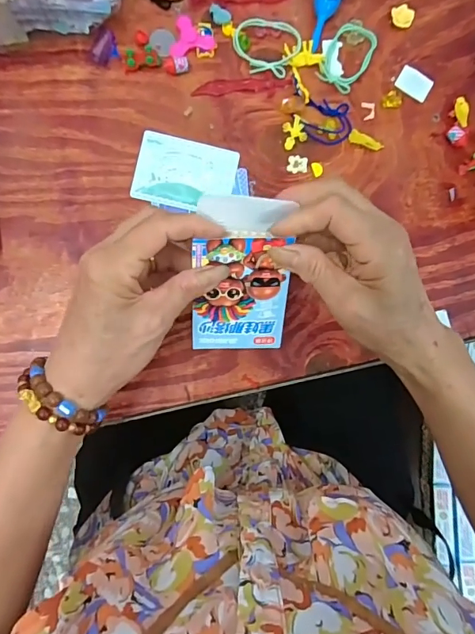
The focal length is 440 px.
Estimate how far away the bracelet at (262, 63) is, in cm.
39.9
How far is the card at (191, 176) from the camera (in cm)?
39.2
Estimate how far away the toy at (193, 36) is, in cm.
39.5
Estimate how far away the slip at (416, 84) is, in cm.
41.7
